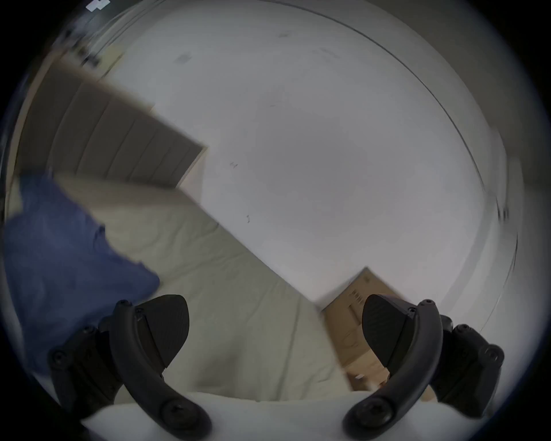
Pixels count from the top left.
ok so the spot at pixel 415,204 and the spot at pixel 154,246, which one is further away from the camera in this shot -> The spot at pixel 415,204
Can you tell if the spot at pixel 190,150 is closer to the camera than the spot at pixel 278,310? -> No
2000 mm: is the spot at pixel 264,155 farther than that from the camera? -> No
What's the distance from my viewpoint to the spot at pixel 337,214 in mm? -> Around 1105 mm
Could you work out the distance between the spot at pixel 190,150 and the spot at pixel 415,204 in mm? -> Around 1784 mm
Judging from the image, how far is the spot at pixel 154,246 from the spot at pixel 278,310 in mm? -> Around 618 mm
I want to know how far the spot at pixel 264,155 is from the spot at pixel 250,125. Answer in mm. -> Around 262 mm
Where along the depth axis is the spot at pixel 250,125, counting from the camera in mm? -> Around 1055 mm
